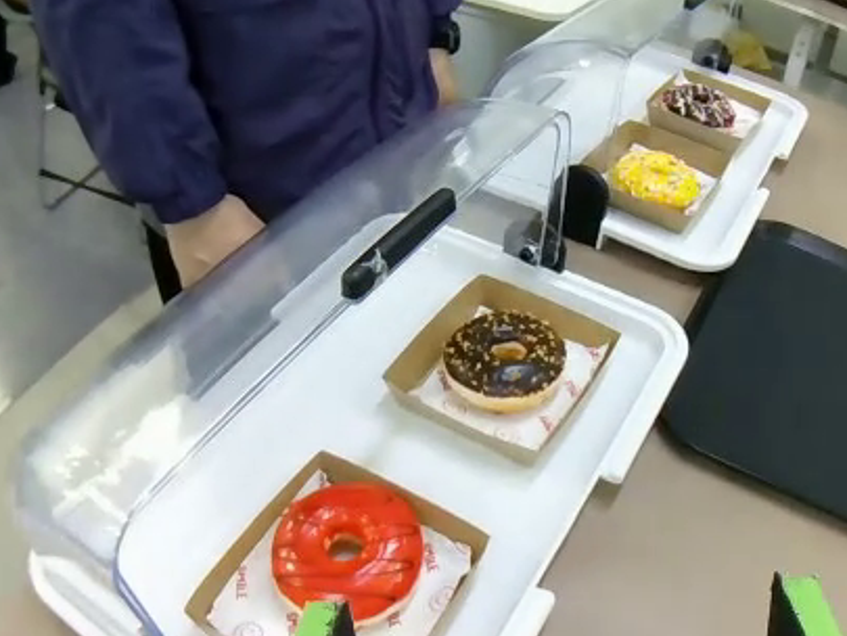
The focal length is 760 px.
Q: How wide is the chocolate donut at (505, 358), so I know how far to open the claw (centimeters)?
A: That'd be about 8.9cm.
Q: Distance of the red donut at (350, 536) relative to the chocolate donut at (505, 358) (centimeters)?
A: approx 18.7cm
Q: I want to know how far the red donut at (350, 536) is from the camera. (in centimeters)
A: Around 45.2cm.
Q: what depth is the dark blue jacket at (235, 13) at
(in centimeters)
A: The depth is 56.3cm.
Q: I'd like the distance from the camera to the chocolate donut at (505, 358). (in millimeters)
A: It's roughly 569mm from the lens.
